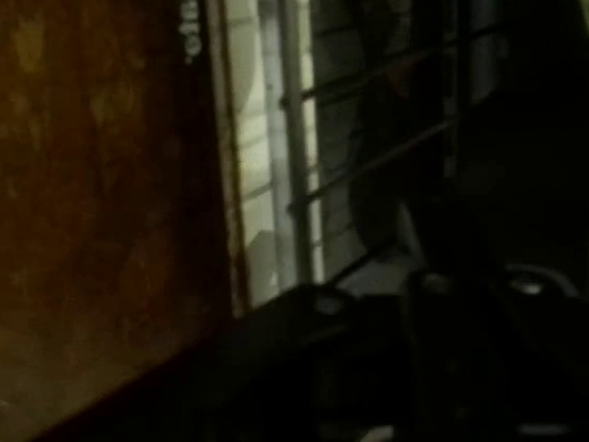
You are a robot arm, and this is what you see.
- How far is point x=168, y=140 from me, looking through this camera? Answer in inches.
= 8.5
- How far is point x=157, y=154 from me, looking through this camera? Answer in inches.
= 8.4
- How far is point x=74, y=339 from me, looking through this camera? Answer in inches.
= 7.9
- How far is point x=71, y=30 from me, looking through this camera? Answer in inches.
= 7.2
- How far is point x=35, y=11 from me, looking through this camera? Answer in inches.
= 6.9
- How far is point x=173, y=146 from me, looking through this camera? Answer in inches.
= 8.6
